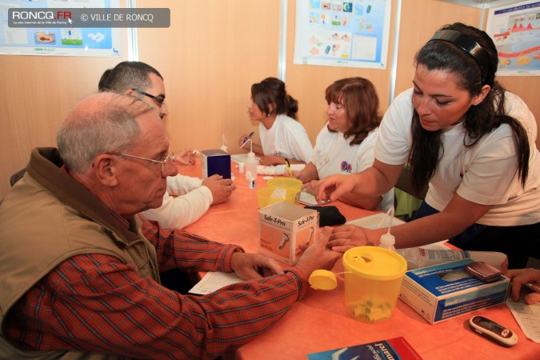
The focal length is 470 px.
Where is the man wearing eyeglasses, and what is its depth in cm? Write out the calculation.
Pixel: (177, 185)
Opposite edges: (126, 62), (199, 217)
Size in the image = sqrt((199 - 126)^2 + (217 - 62)^2) = 171 px
Physical size ≈ 61.1 cm
Depth = focal length * physical size / size in the image = 470 * 61.1 / 171 = 167.9 cm
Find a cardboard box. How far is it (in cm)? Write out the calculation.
Pixel: (450, 291)
Opposite edges: (400, 291), (507, 290)
Size in the image = sqrt((507 - 400)^2 + (291 - 290)^2) = 107 px
Physical size ≈ 21.9 cm
Depth = focal length * physical size / size in the image = 470 * 21.9 / 107 = 96.2 cm
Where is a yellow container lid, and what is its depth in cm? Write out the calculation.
Pixel: (374, 263)
Opposite edges: (343, 258), (406, 268)
Size in the image = sqrt((406 - 343)^2 + (268 - 258)^2) = 64 px
Physical size ≈ 12.6 cm
Depth = focal length * physical size / size in the image = 470 * 12.6 / 64 = 92.5 cm
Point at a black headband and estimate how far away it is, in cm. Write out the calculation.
Pixel: (466, 48)
Opposite edges: (441, 30), (489, 65)
Size in the image = sqrt((489 - 441)^2 + (65 - 30)^2) = 59 px
Physical size ≈ 14.3 cm
Depth = focal length * physical size / size in the image = 470 * 14.3 / 59 = 113.9 cm
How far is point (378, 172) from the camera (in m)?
1.539
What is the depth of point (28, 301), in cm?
76.4
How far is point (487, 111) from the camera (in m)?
1.204
